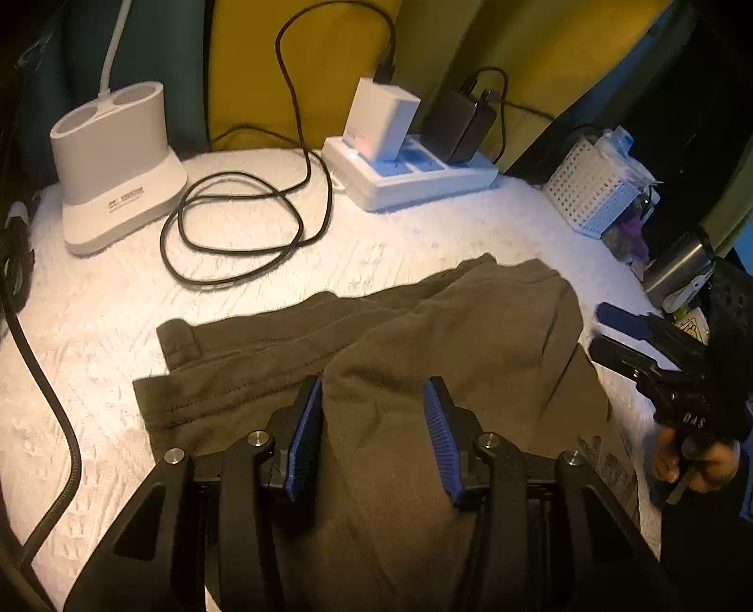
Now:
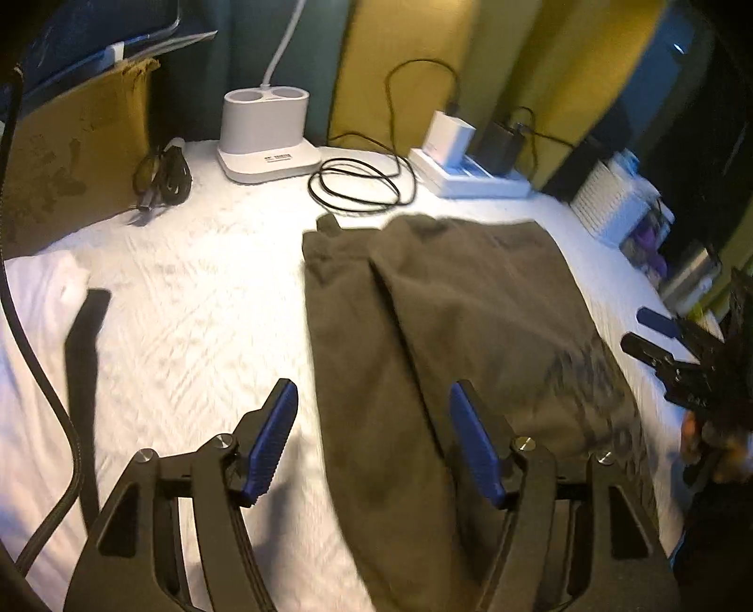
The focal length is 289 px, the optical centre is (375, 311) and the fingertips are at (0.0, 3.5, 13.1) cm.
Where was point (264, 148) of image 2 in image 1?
[113, 185]
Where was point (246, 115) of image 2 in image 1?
[79, 146]
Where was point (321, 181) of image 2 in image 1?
[179, 230]
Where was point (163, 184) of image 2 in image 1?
[6, 280]
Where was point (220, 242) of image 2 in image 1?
[54, 381]
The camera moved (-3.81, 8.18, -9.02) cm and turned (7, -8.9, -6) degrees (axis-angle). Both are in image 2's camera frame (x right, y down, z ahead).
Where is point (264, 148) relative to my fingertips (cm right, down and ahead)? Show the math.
Match in image 1: (113, 185)
Lens distortion: too large to triangulate
Depth by eye ~ 25.1 cm
Right of the camera ~ -11.6 cm
Down from the camera ~ -17.0 cm
Offset = (right, down, depth) - fingertips = (-11.6, -17.0, 25.1) - (0.0, 3.5, 13.1) = (-11.6, -20.5, 12.0) cm
Is that point where the fingertips would close? no
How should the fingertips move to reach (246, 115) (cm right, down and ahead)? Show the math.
Match in image 1: (79, 146)
Lens distortion: too large to triangulate
Depth by eye ~ 21.0 cm
Right of the camera ~ -12.4 cm
Down from the camera ~ -18.9 cm
Offset = (right, down, depth) - fingertips = (-12.4, -18.9, 21.0) - (0.0, 3.5, 13.1) = (-12.4, -22.4, 7.9) cm
Is that point where the fingertips would close? no
